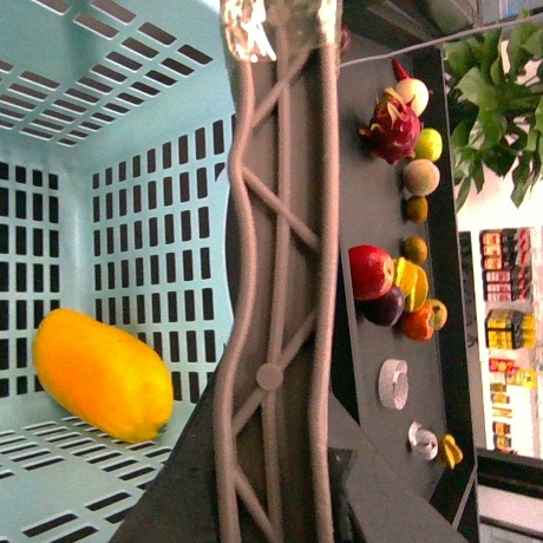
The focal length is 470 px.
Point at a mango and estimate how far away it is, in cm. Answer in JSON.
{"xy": [103, 374], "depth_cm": 30.8}
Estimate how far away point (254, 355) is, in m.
0.073
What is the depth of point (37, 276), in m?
0.346
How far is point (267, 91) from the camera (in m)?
0.076
